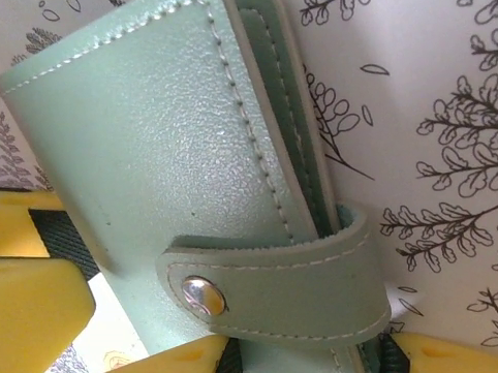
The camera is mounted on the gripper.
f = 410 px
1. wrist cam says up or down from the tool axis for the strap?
Up
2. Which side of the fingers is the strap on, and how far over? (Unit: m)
Left 0.005 m
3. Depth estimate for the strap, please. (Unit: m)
0.070 m
